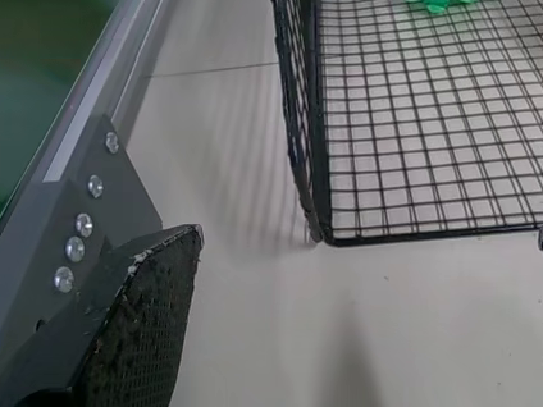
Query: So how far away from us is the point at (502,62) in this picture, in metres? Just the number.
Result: 0.285
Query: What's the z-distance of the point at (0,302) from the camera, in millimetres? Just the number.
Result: 135
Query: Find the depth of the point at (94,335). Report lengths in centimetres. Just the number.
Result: 6.4
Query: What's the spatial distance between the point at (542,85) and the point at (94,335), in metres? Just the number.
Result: 0.278
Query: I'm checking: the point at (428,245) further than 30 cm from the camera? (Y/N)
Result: N
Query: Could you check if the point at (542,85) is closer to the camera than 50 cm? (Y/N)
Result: Y
